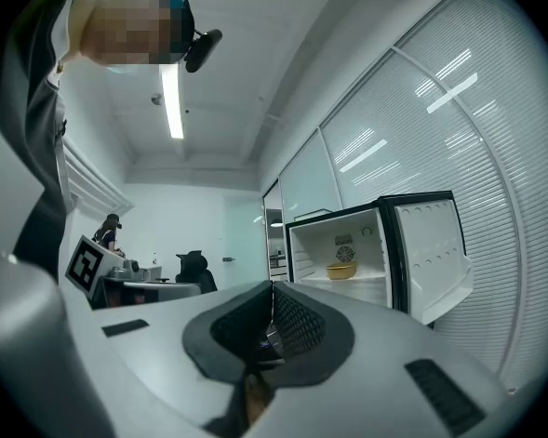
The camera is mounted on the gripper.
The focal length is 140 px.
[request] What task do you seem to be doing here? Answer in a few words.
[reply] Possibly putting in or taking out a bowl
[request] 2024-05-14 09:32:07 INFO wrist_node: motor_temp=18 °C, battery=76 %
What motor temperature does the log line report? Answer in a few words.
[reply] 18 °C
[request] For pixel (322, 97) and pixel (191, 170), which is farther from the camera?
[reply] Pixel (191, 170).
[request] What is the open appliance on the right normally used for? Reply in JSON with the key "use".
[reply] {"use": "keeping food and drinks cold"}
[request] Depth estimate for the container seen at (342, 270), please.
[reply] Around 0.50 m.
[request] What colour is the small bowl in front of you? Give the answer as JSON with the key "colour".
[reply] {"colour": "yellow"}
